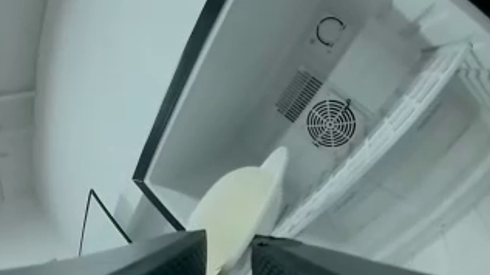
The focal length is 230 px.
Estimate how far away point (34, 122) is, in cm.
194.4
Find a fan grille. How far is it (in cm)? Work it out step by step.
Location: (330, 121)
Endpoints: (306, 123), (354, 123)
Size in the image = 354 - 306 = 48 px
Real size ≈ 7.9 cm
Distance = focal length × real size / size in the image = 230 × 7.9 / 48 = 37.9 cm
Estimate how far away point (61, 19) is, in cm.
132.6
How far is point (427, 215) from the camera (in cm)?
30.6
